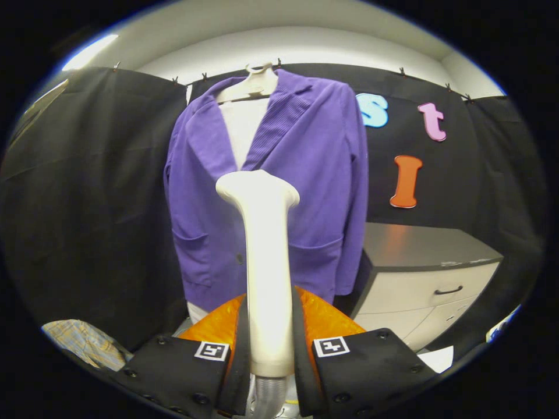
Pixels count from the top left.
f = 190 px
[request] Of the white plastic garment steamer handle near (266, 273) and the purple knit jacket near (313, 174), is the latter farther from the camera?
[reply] Yes
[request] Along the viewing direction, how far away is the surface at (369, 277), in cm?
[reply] 32.8 centimetres
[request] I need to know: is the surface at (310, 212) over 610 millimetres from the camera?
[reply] No
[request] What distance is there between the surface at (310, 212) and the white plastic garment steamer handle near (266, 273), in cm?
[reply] 22.6 centimetres
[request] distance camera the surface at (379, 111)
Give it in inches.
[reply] 31.1 inches
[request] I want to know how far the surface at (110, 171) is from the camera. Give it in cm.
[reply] 63.3 centimetres
